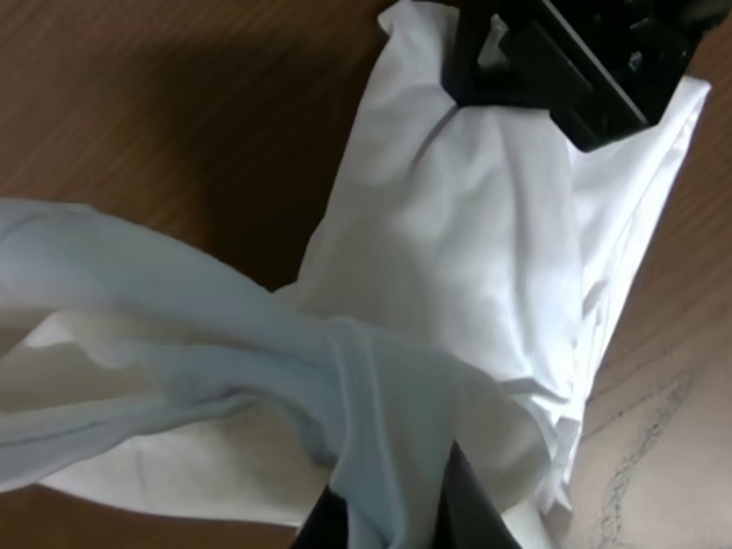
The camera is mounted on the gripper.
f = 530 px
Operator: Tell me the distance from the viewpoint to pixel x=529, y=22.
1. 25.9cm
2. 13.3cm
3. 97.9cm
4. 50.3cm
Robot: 2.
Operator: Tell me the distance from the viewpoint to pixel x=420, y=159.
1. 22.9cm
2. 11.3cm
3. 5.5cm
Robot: 1.
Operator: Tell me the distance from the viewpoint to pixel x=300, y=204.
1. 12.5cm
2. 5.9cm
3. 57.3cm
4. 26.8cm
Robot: 4.
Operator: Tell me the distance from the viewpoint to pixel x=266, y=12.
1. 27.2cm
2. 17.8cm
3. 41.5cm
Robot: 1.
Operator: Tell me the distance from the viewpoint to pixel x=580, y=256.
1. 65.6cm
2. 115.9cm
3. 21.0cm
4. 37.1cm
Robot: 3.
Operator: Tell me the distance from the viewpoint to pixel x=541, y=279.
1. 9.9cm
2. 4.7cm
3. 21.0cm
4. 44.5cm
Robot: 3.
